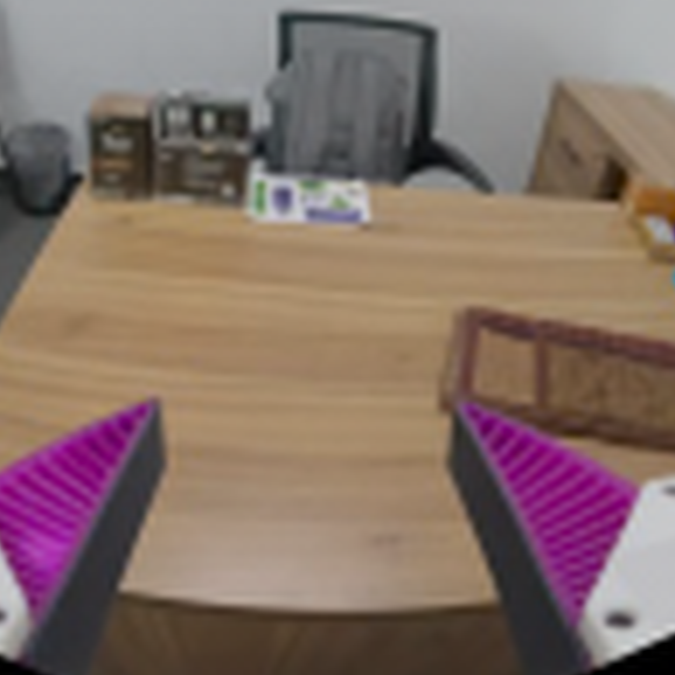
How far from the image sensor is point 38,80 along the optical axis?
182.3 centimetres

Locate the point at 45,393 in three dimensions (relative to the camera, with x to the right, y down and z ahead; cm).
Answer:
(-31.1, 7.5, 60.8)

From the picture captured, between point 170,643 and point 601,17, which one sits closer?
point 170,643

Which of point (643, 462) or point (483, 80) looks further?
point (483, 80)

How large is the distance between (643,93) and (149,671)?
1963mm

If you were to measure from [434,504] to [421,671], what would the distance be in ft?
1.02

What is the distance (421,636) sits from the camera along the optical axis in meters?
0.58

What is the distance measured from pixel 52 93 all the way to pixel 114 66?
0.27 metres

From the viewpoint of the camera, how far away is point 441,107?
2040 millimetres

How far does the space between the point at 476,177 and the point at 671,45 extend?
1006 mm

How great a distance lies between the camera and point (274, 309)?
0.77 m

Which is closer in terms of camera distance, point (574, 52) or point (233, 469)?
point (233, 469)

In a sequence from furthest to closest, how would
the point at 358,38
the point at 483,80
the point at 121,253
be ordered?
the point at 483,80, the point at 358,38, the point at 121,253

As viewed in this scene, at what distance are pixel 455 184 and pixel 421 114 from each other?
832mm

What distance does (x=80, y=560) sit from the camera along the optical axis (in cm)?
9.6

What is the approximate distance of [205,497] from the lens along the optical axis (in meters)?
0.56

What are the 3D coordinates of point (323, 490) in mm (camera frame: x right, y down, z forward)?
(-12, 151, 584)

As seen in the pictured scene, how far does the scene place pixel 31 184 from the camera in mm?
1953

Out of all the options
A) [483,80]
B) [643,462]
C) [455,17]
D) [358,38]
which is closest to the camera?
[643,462]

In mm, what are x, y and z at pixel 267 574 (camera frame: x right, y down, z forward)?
(-58, 214, 510)

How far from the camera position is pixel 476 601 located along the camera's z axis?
0.51 meters

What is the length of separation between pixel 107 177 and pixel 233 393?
433 mm

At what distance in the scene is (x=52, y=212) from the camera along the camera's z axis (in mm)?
2083
